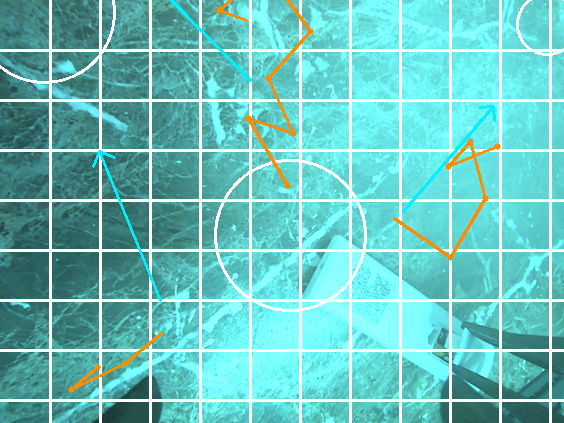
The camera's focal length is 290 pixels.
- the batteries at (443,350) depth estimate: 234 mm.
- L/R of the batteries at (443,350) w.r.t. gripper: Right.
